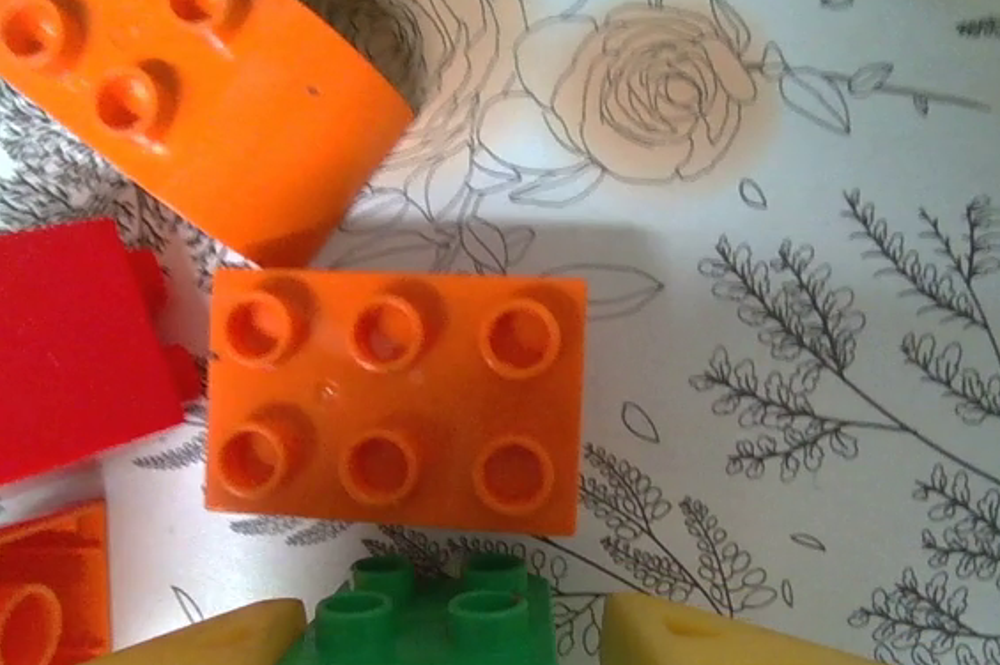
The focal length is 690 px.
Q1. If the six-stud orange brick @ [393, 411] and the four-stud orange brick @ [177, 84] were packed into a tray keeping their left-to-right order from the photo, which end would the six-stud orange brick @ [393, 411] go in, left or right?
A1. Right

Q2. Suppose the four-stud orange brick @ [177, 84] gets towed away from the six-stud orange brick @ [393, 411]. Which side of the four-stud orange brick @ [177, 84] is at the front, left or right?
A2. Left

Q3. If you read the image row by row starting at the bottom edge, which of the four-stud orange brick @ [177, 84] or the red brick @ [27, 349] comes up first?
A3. The red brick

